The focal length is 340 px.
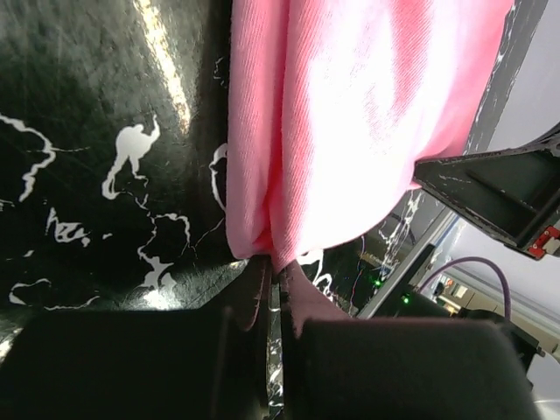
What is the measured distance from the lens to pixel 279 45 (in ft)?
0.31

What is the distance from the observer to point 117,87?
7.6 cm

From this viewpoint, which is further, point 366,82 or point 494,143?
point 494,143

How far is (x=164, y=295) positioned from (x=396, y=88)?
126 mm

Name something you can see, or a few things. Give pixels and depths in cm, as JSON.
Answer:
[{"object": "pink cloth", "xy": [350, 114], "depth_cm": 13.1}]

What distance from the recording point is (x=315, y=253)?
20.0 centimetres

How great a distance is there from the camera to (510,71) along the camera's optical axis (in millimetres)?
371

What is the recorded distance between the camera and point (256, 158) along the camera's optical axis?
108 mm

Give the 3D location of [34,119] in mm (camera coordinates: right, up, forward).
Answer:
(-49, 19, 67)

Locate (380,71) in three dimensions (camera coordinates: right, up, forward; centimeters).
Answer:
(3.9, 5.6, 13.4)

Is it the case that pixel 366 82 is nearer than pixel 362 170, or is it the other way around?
pixel 366 82

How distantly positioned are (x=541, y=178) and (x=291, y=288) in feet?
0.68

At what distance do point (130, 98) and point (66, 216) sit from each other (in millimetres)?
32

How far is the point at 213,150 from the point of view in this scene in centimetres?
10.6

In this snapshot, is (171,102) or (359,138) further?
(359,138)

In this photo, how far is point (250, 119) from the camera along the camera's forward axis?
10.1 centimetres

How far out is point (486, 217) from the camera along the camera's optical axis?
227 millimetres

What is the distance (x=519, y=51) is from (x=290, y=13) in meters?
0.39
